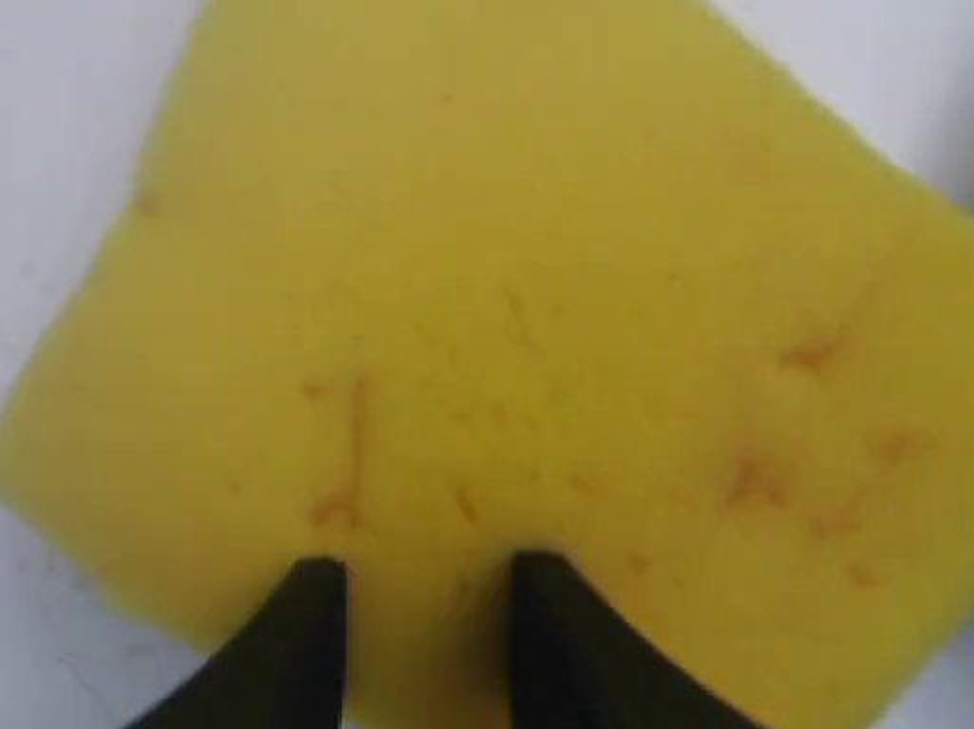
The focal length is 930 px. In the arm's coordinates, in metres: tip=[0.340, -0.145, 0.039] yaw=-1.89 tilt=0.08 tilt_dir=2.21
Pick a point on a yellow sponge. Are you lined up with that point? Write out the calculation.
Yellow sponge: at (466, 283)
Spot straight below the gripper: (438, 588)
Error right in the picture ≈ 0.003 m
Error up in the picture ≈ 0.042 m
Picture right, in the arm's axes = (cos(yaw), sin(yaw)) = (cos(-1.89), sin(-1.89)) = (-0.314, -0.949)
Picture up, in the arm's axes = (-sin(yaw), cos(yaw)) = (0.949, -0.314)
Move = error right × picture right + error up × picture up = 0.003 × (-0.314, -0.949) + 0.042 × (0.949, -0.314) = (0.039, -0.016) m
New position = tip + move = (0.340, -0.145) + (0.039, -0.016) = (0.379, -0.161) m
Length of the move = √(0.039² + (-0.016)²) = 0.042 m
Lined up (within 0.02 m)? 0.042 ≥ 0.02, so no
